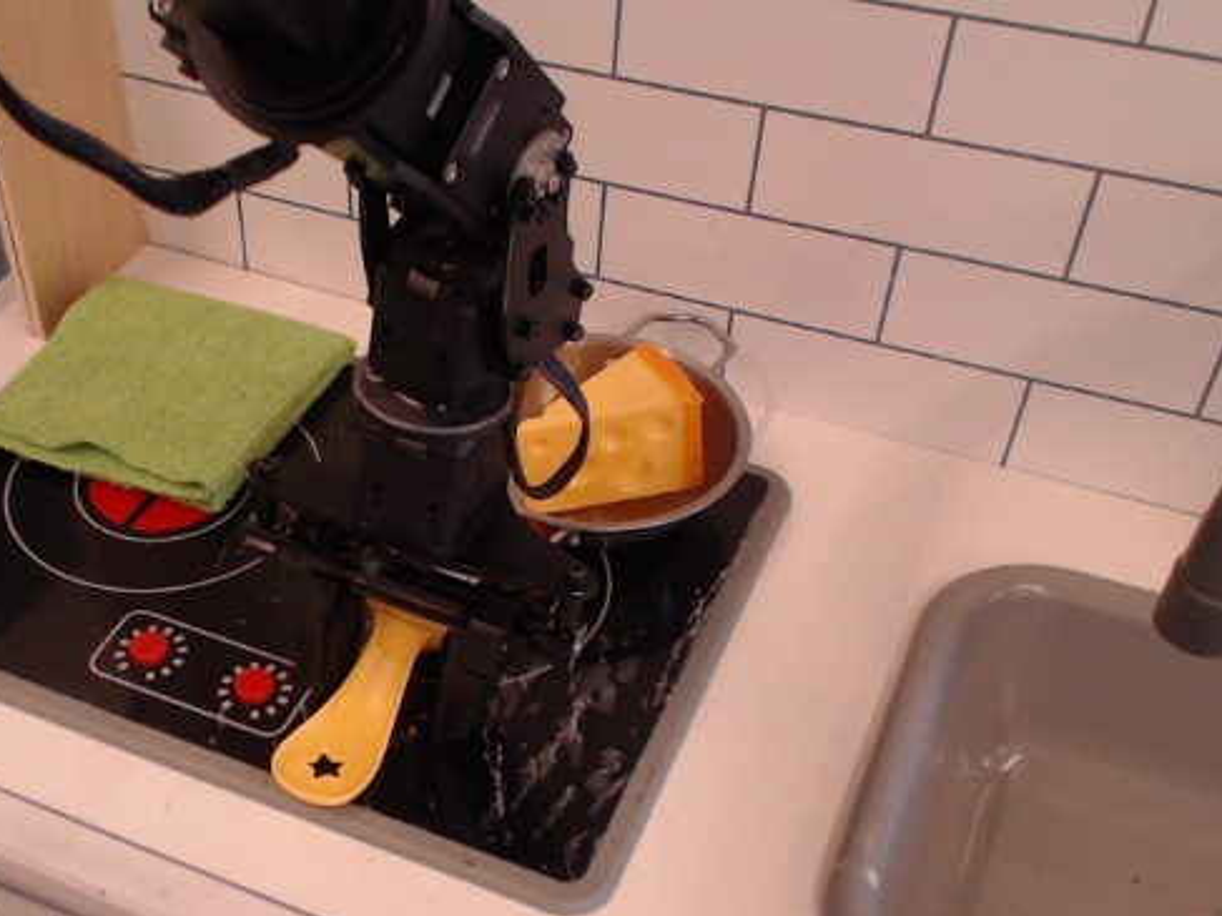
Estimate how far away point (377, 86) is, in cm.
26.5
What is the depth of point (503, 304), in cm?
34.6
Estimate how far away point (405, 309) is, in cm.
36.1
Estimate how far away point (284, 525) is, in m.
0.43
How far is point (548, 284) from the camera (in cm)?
35.7
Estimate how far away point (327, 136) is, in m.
0.27
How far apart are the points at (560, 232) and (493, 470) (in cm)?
8.3
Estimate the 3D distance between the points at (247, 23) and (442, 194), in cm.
7.1
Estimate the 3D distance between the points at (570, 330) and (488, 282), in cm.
3.4
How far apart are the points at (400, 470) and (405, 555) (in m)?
0.03
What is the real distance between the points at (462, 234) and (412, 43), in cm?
7.2
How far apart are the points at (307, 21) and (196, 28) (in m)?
0.02
